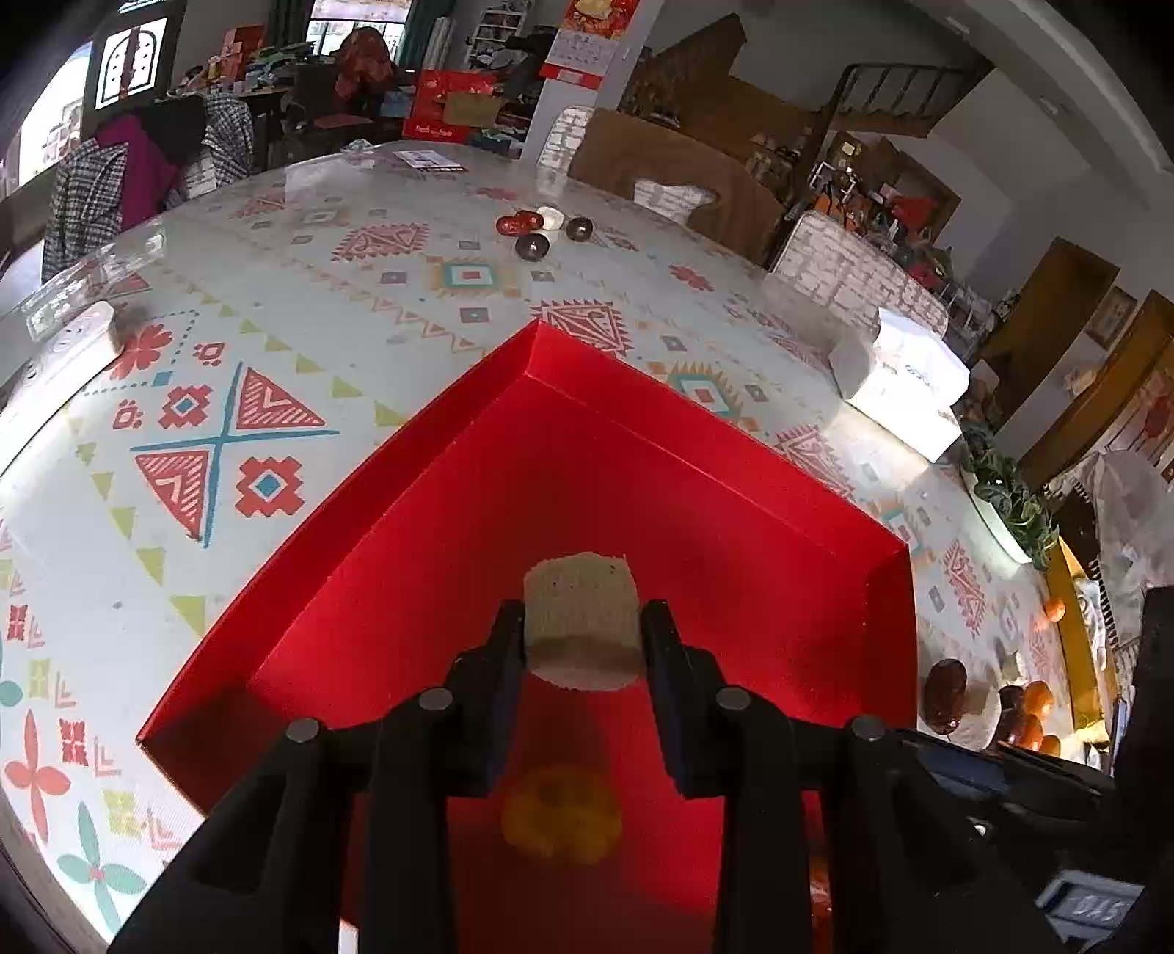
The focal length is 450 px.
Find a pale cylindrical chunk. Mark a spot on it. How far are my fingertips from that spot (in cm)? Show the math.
Where the fingertips would meet: at (585, 612), depth ≈ 13.1 cm
Pale cylindrical chunk: at (580, 621), depth ≈ 9.9 cm
Forward = object depth − fingertip depth = 9.9 − 13.1 = -3.2 cm
Right of the fingertips ≈ -0.1 cm
Down from the fingertips ≈ -0.6 cm
Total distance = √(forward² + right² + down²) = √((-3.2)² + (-0.1)² + (-0.6)²) = 3.3 cm
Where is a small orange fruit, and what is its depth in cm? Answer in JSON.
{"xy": [562, 812], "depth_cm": 9.3}
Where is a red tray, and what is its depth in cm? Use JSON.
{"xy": [412, 470], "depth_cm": 16.4}
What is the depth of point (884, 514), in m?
0.281
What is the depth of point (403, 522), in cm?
15.8
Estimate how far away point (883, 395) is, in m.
0.342
